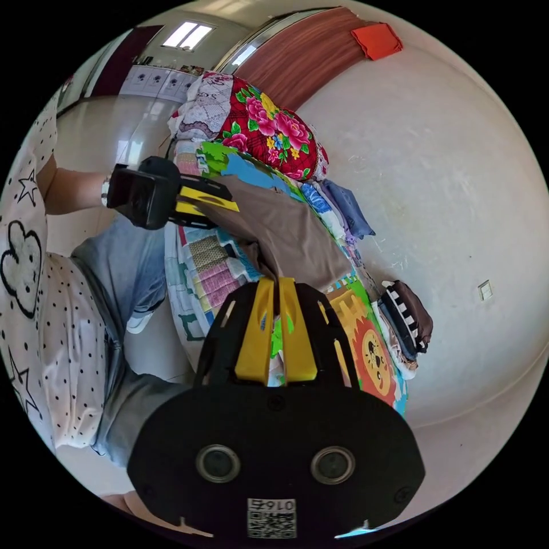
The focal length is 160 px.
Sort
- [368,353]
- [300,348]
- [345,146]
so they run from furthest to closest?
[345,146], [368,353], [300,348]

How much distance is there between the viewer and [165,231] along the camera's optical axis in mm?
349

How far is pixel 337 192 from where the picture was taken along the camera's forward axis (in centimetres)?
76.1

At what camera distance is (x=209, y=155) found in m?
0.417

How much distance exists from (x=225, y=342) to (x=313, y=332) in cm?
4.2

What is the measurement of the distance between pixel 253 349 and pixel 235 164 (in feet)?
2.064

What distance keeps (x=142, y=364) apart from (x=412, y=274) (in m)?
1.485

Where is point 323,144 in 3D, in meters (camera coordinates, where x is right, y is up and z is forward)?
(0.363, 1.036, 0.963)

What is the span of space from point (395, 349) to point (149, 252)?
97.4 cm

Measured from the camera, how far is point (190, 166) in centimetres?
36.1

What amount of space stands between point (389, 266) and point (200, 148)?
1151 millimetres

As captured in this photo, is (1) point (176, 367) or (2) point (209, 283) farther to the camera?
(1) point (176, 367)

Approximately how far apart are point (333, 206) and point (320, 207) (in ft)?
0.239

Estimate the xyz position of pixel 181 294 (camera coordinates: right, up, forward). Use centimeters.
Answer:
(-25.2, -4.1, 38.3)

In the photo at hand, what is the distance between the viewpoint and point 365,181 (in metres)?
0.859

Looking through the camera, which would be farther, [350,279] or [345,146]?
[345,146]

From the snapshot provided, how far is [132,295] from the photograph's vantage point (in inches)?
11.88

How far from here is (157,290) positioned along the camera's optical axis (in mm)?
489

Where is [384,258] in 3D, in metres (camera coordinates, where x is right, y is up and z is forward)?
(0.689, 0.134, 0.895)

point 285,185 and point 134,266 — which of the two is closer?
point 134,266

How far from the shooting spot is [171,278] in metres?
0.377

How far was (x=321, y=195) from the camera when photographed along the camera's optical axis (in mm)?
774

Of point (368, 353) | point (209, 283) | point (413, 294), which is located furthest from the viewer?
point (413, 294)
